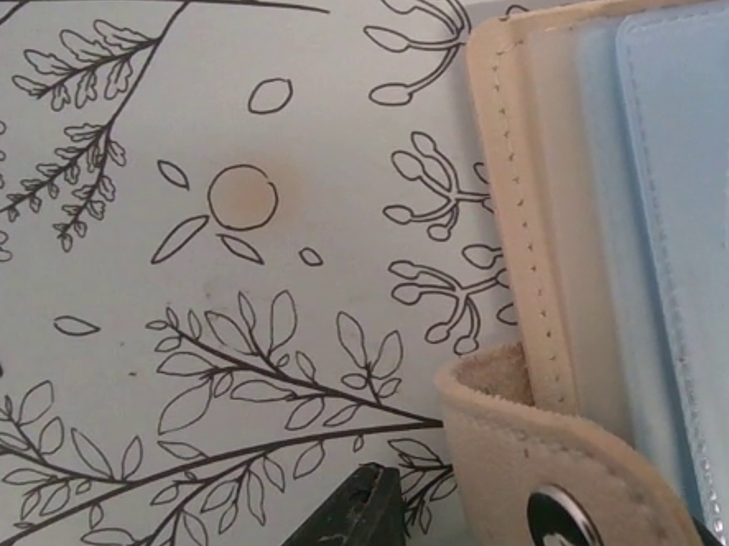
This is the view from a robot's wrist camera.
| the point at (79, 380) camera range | 10.3 cm |
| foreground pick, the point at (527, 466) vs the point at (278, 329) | The point at (527, 466) |
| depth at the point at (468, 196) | 9.5 cm |
